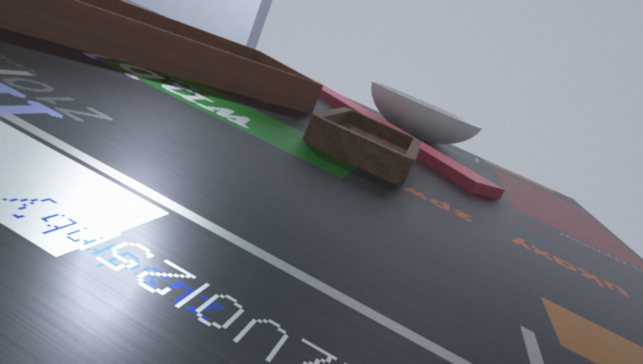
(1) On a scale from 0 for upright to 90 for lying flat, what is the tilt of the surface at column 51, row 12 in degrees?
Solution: 0
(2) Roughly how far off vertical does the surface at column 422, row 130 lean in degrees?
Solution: 53
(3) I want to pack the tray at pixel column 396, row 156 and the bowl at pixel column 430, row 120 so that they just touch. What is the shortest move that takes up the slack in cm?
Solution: 11.1
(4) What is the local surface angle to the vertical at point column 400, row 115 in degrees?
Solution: 45
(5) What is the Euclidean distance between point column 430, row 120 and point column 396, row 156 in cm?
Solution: 21.5
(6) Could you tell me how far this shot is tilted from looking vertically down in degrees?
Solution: 74
